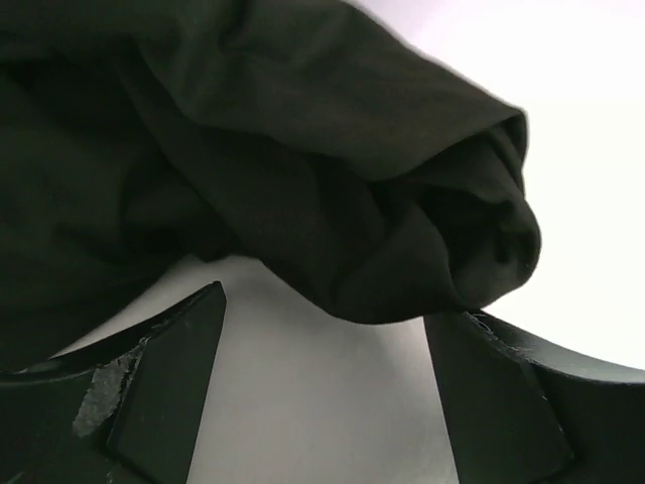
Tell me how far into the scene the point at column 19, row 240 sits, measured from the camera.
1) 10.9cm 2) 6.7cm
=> 1
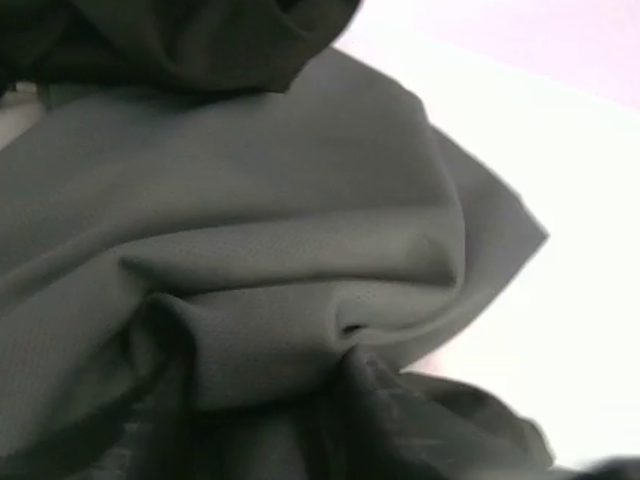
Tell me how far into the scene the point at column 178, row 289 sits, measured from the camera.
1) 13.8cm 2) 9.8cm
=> 1
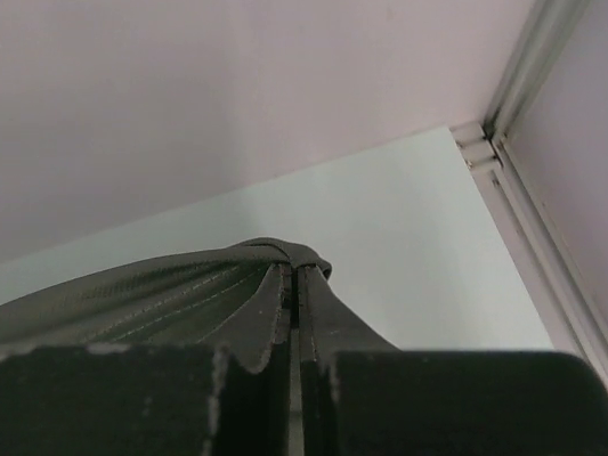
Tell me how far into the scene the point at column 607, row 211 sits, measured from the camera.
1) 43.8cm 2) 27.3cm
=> 1
